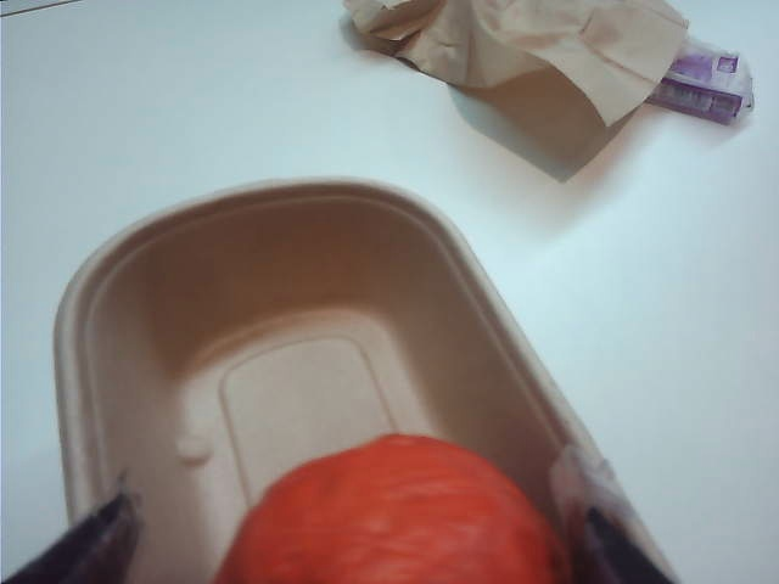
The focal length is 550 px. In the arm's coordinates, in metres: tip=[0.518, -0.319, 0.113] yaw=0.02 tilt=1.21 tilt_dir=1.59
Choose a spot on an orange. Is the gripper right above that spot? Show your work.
Orange: at (397, 511)
Where the gripper would land: (345, 514)
Gap right in the picture ~ 0.009 m
Gap up in the picture ~ 0.000 m
Picture right, in the arm's axes = (cos(yaw), sin(yaw)) = (cos(0.02), sin(0.02)) = (1.000, 0.020)
Picture up, in the arm's axes = (-sin(yaw), cos(yaw)) = (-0.020, 1.000)
Move = gap right * picture right + gap up * picture up = 0.009 * (1.000, 0.020) + 0.000 * (-0.020, 1.000) = (0.009, 0.000) m
Target = tip + move = (0.518, -0.319) + (0.009, 0.000) = (0.527, -0.319) m
Distance to move = sqrt(0.009**2 + 0.000**2) = 0.009 m
Lined up (within 0.02 m)? 0.009 < 0.02, so yes
